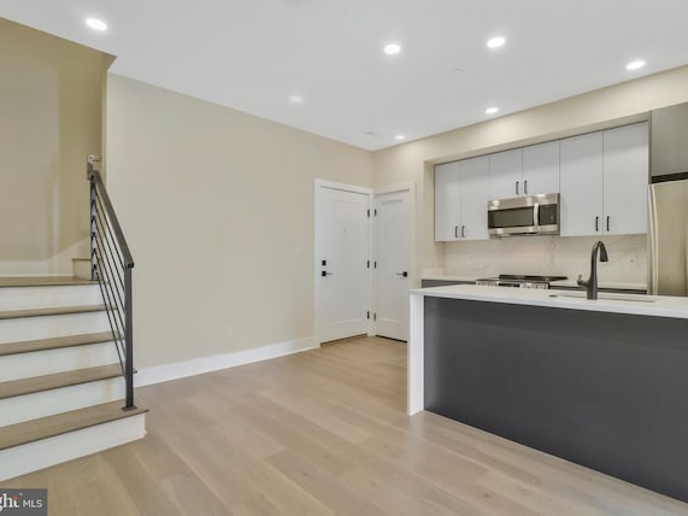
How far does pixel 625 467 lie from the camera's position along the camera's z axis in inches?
75.6

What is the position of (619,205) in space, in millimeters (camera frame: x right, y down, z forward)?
(2700, -512, 3539)

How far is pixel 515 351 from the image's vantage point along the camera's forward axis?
7.72 feet

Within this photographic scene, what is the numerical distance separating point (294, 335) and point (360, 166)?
8.59 ft

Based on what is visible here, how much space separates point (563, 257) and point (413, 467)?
325 cm

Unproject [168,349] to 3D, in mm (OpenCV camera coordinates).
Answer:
(-1699, 880, 3565)

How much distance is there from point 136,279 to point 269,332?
155 cm

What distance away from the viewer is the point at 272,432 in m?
2.50

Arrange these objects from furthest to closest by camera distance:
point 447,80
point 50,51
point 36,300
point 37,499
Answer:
point 50,51, point 447,80, point 36,300, point 37,499

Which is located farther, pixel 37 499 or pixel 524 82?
pixel 524 82

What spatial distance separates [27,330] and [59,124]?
8.52 ft

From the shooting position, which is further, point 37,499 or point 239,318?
point 239,318

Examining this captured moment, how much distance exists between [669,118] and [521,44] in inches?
60.0

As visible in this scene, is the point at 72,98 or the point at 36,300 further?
the point at 72,98

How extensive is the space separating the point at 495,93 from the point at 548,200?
1309 millimetres

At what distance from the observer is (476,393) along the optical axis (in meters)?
2.55

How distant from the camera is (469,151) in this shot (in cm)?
447

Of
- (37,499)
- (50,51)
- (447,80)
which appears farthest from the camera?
(50,51)

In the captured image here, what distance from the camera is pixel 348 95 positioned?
144 inches

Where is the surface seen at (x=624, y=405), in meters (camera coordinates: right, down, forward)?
(1.51, 0.79, 1.94)

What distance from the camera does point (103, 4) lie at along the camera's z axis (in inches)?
93.1

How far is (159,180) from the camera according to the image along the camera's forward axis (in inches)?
138

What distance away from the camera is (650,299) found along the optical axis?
2.07m
